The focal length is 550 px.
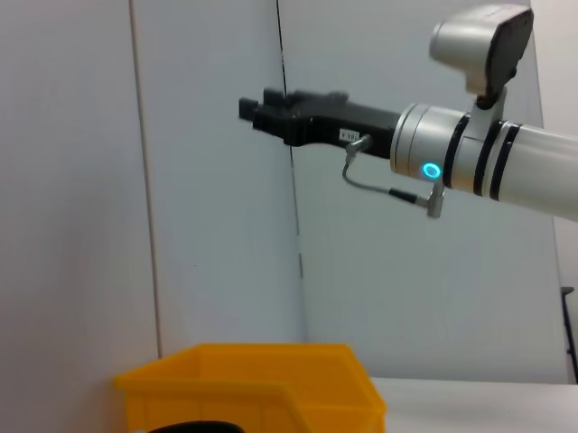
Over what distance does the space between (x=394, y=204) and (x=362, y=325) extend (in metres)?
0.207

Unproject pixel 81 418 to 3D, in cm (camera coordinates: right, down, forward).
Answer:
(-18.0, 17.9, 49.6)

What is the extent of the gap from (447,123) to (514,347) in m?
0.497

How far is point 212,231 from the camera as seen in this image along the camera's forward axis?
0.709 meters

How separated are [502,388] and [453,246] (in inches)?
8.30

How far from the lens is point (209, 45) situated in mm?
750

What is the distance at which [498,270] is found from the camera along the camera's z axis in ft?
2.679

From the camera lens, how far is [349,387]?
54.9 cm

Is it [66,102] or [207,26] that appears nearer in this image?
[66,102]

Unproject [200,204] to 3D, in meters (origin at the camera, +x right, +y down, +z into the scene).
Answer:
(-0.103, -0.018, 0.691)

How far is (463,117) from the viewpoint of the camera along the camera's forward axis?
0.439 metres

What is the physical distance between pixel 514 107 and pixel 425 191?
173 mm

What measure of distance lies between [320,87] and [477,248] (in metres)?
0.367

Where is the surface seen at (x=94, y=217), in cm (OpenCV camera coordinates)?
(-17.9, -0.1, 52.6)

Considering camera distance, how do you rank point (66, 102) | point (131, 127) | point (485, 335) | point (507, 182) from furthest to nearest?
point (485, 335) > point (131, 127) > point (66, 102) > point (507, 182)

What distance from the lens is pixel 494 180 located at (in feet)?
1.399

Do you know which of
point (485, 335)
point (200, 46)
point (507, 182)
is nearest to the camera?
point (507, 182)

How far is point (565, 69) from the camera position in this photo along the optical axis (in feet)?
8.173

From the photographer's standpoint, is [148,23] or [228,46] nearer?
[148,23]

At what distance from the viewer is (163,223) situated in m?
0.617

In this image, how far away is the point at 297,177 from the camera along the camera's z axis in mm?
955

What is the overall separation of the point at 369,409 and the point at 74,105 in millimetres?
405

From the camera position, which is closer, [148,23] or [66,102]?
[66,102]
